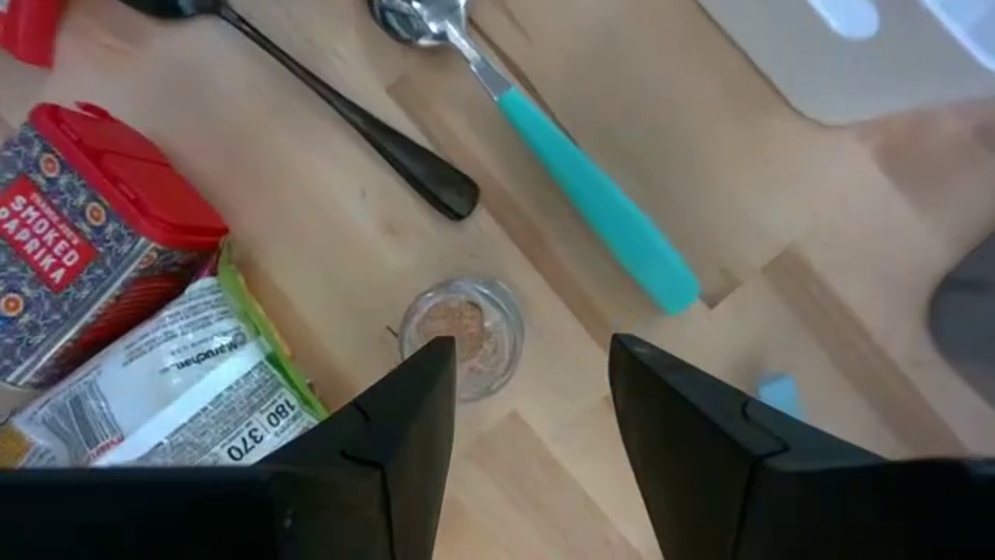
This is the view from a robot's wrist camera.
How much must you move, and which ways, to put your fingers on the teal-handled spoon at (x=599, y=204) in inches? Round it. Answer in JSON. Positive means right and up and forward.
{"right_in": 1, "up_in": 1, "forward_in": 4}
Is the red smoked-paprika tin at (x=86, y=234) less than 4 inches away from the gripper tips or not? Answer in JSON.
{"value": false}
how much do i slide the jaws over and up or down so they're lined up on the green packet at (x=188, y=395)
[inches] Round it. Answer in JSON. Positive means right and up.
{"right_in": -5, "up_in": -2}
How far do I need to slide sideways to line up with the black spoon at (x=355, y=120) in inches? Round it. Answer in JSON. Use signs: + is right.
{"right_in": -3}
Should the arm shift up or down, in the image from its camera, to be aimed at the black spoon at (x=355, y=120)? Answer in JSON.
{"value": "up"}
